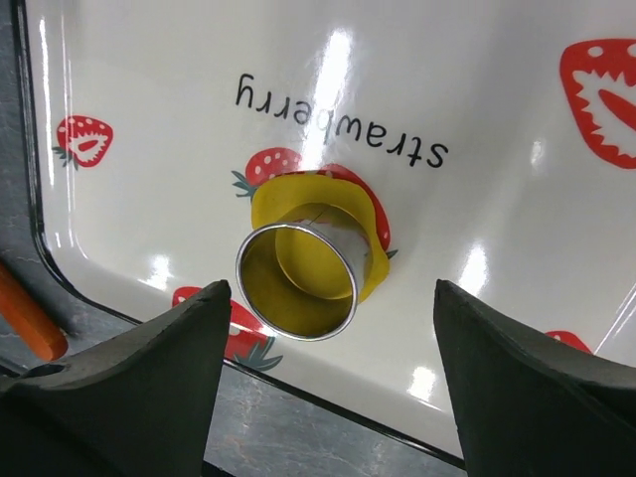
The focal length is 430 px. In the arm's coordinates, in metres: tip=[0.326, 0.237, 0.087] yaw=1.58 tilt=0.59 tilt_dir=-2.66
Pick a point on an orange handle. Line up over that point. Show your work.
Orange handle: at (2, 290)
Spot straight below the gripper: (377, 223)
Gap right in the picture ≈ -0.275 m
Gap up in the picture ≈ -0.073 m
Picture right, in the arm's axes = (cos(yaw), sin(yaw)) = (cos(1.58), sin(1.58)) = (-0.009, 1.000)
Picture up, in the arm's axes = (-sin(yaw), cos(yaw)) = (-1.000, -0.009)
Move = gap right * picture right + gap up * picture up = -0.275 * (-0.009, 1.000) + (-0.073) * (-1.000, -0.009) = (0.075, -0.274) m
Goal = tip + move = (0.326, 0.237) + (0.075, -0.274) = (0.401, -0.037) m
Distance to move = sqrt(0.075^2 + (-0.274)^2) = 0.284 m
Lined up already (within 0.02 m)? 0.284 >= 0.02, so no
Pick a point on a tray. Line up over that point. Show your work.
Tray: at (541, 124)
Spot straight below the gripper: (377, 223)
Gap right in the picture ≈ 0.067 m
Gap up in the picture ≈ 0.050 m
Picture right, in the arm's axes = (cos(yaw), sin(yaw)) = (cos(1.58), sin(1.58)) = (-0.009, 1.000)
Picture up, in the arm's axes = (-sin(yaw), cos(yaw)) = (-1.000, -0.009)
Move = gap right * picture right + gap up * picture up = 0.067 * (-0.009, 1.000) + 0.050 * (-1.000, -0.009) = (-0.051, 0.067) m
Goal = tip + move = (0.326, 0.237) + (-0.051, 0.067) = (0.275, 0.304) m
Distance to move = sqrt((-0.051)^2 + 0.067^2) = 0.084 m
Lined up already (within 0.02 m)? 0.084 >= 0.02, so no
